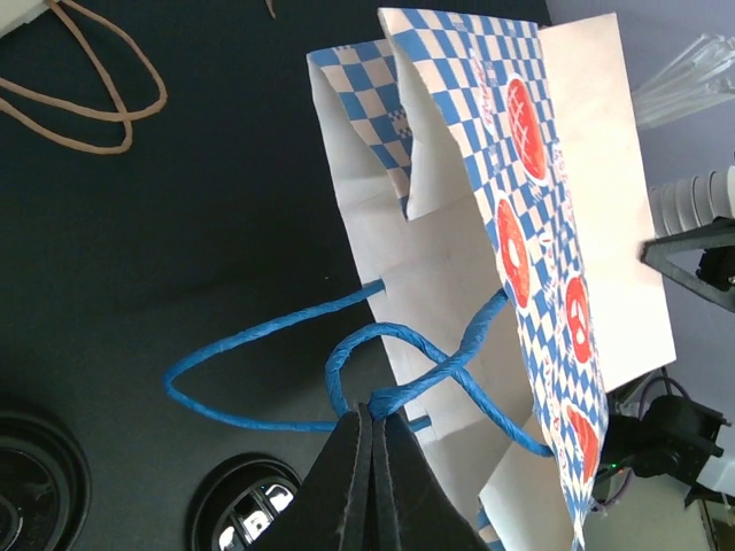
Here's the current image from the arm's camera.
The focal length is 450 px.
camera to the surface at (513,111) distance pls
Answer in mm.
About 209 millimeters.
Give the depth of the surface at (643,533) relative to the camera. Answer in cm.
About 66.9 centimeters.
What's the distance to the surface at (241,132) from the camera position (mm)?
About 367 millimeters.
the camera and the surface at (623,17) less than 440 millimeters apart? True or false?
False.
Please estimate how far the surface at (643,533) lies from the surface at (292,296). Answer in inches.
About 26.4 inches.
